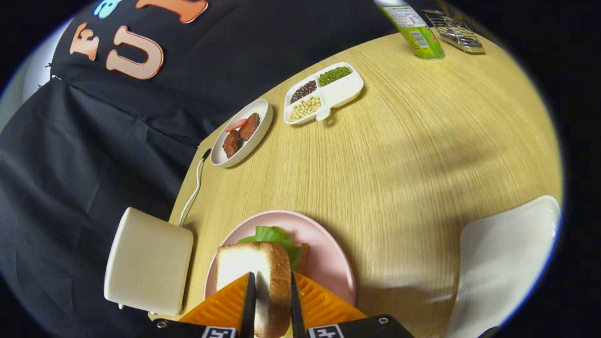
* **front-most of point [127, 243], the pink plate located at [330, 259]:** the pink plate located at [330, 259]
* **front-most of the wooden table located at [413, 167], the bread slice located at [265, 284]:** the bread slice
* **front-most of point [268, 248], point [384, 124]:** point [268, 248]
